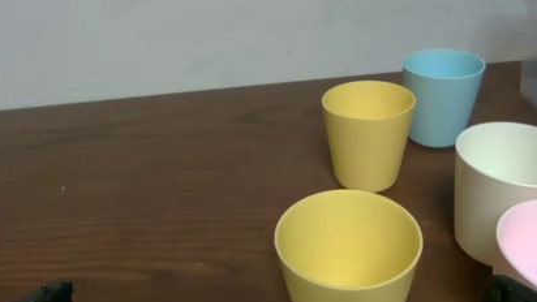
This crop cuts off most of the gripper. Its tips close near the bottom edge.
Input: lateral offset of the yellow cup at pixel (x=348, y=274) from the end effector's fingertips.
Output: The off-center distance of the yellow cup at pixel (x=348, y=274) from the gripper centerline is 0.053 m right.
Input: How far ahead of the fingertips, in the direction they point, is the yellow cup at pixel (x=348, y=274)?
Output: The axial distance from the jaws to the yellow cup at pixel (x=348, y=274) is 0.144 m.
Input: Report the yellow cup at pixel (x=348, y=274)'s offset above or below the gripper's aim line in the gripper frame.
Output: The up/down move of the end effector in its own frame that lines it up with the yellow cup at pixel (x=348, y=274) is 0.123 m down.
